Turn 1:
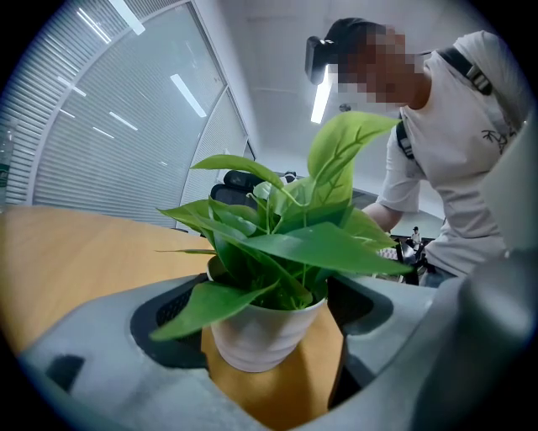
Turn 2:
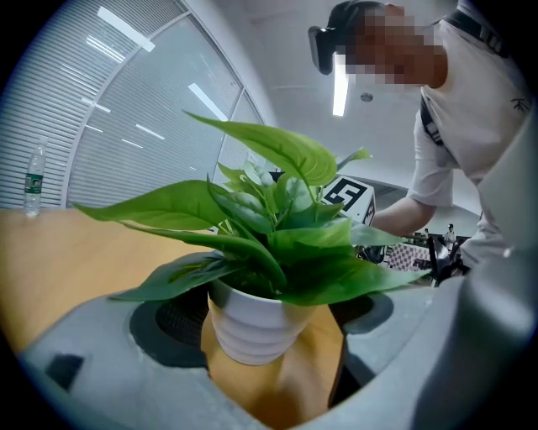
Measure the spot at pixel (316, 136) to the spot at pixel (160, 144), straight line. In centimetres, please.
344
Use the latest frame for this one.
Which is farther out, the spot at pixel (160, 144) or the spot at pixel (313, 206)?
spot at pixel (160, 144)
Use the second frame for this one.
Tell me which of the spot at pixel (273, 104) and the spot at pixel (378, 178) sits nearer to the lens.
spot at pixel (273, 104)
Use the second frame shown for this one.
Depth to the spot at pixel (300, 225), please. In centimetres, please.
11
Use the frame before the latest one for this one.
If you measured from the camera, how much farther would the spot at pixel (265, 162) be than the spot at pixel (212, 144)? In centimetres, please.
204
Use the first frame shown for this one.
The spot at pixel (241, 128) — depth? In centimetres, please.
193
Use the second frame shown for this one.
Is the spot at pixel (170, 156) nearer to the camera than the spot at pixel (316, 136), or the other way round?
spot at pixel (170, 156)
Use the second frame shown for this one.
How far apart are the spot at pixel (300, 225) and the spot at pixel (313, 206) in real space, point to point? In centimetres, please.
2
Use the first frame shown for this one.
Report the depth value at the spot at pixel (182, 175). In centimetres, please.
100
